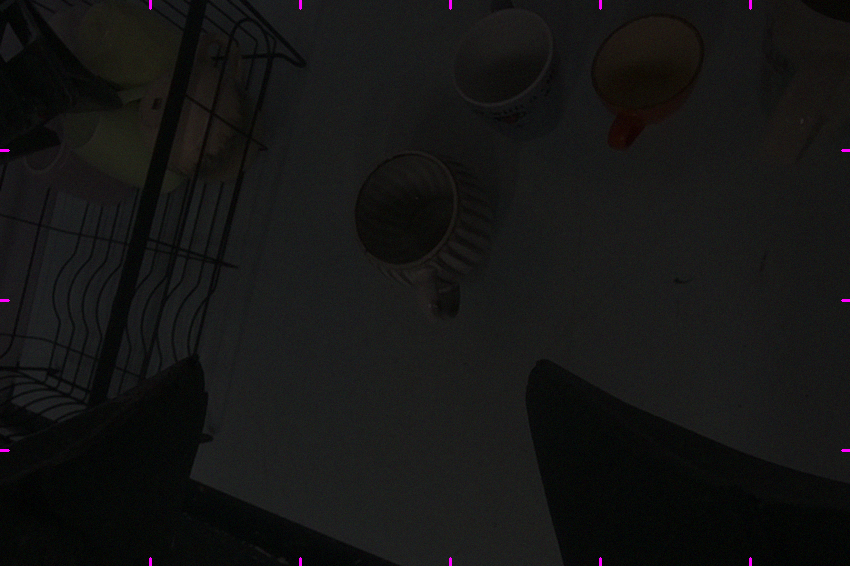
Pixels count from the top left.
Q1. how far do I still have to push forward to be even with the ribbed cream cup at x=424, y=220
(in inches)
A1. 10.6

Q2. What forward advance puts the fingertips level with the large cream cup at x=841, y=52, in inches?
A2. 6.5

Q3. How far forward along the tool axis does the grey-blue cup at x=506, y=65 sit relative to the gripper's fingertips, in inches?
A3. 11.8

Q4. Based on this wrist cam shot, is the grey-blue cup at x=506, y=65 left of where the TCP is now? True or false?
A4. false

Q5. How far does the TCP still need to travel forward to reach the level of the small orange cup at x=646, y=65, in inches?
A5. 11.0

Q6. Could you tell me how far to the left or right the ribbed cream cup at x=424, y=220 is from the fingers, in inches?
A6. 1.8 to the right

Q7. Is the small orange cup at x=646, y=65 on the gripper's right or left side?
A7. right

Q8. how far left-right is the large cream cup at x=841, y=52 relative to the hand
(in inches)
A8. 8.4 to the right

